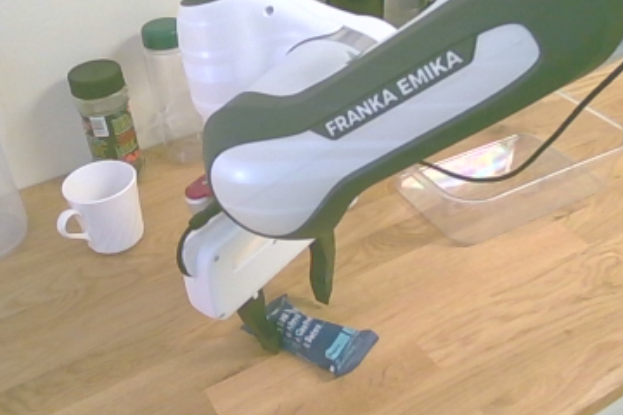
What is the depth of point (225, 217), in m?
0.547
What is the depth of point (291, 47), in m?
0.462
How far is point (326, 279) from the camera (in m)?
0.682
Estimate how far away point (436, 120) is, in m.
0.332
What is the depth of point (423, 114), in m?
0.332
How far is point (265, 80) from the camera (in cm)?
41.9
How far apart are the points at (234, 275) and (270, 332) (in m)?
0.103
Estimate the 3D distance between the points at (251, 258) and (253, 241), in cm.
1.5
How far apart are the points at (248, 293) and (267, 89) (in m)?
0.230
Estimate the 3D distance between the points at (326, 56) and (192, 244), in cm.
19.0
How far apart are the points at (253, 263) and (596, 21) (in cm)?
35.5
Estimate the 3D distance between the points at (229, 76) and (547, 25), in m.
0.242
